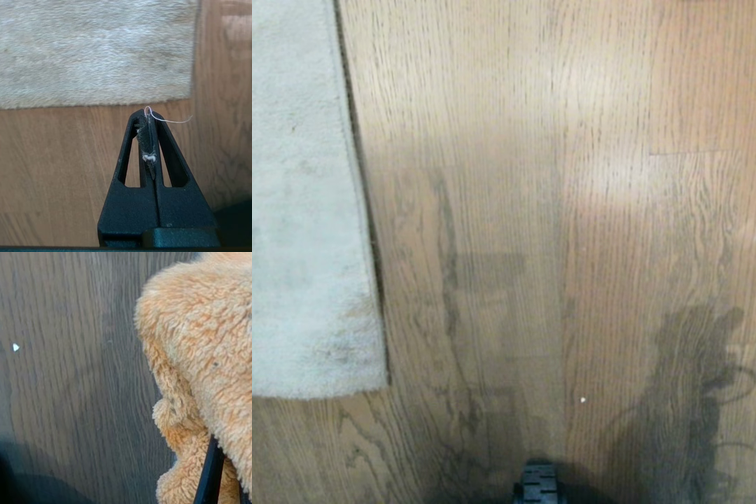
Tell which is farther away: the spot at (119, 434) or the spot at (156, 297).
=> the spot at (119, 434)
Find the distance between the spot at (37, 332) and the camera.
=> 47.1cm
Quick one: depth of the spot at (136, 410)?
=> 47.5cm
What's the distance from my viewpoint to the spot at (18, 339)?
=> 48.1cm
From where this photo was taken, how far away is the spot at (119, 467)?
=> 51.2cm
